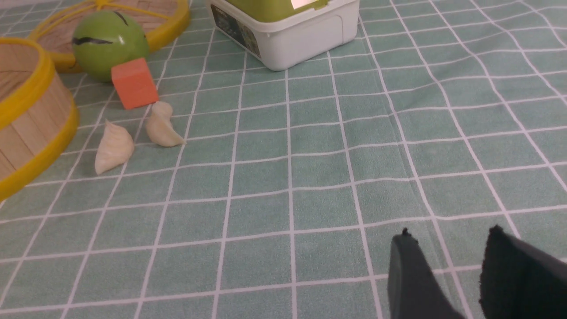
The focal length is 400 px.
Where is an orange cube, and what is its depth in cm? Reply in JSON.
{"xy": [133, 81], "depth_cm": 40.0}
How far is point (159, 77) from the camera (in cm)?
46.4
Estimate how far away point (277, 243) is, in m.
0.270
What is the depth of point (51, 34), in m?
0.546
